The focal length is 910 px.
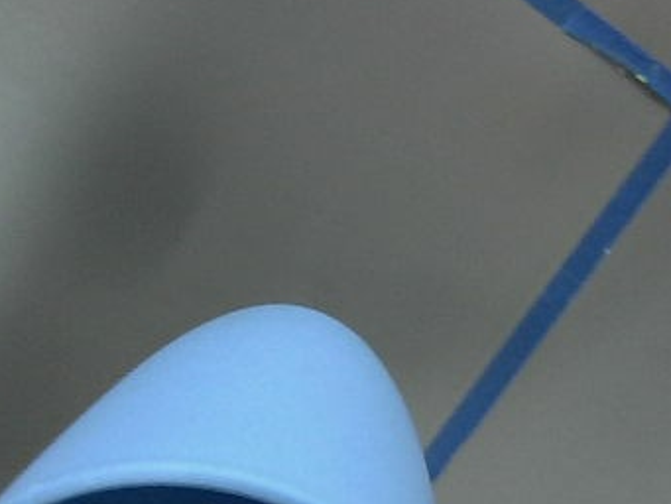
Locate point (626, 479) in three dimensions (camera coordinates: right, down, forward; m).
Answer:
(0.089, 0.069, 0.272)

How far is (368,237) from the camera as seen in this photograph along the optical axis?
25.2 centimetres

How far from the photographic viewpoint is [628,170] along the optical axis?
25.6 cm

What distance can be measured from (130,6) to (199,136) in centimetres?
3.7

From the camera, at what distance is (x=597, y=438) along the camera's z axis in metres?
0.269

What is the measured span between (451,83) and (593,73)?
0.040 m

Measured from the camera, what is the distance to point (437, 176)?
25.1 centimetres

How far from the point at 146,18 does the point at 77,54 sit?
0.020m

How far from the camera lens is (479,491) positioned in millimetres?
269

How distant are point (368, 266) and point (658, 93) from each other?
0.094 meters

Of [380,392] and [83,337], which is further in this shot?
[83,337]

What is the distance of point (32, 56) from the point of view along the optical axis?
0.778 ft

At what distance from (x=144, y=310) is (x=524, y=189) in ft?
0.362

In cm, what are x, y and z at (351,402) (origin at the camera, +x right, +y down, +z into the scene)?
(0.3, 2.8, 17.1)

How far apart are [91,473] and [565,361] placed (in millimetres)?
170

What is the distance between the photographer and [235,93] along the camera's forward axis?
0.243 m

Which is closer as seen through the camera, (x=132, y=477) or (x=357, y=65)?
(x=132, y=477)

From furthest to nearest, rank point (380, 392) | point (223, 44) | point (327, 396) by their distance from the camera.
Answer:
point (223, 44), point (380, 392), point (327, 396)

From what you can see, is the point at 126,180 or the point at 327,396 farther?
the point at 126,180

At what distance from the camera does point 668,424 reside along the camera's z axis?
0.888ft

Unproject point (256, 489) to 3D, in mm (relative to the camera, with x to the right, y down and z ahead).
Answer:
(-11, 33, 127)

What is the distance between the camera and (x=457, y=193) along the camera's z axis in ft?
0.829

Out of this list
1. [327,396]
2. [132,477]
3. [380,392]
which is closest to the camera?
[132,477]
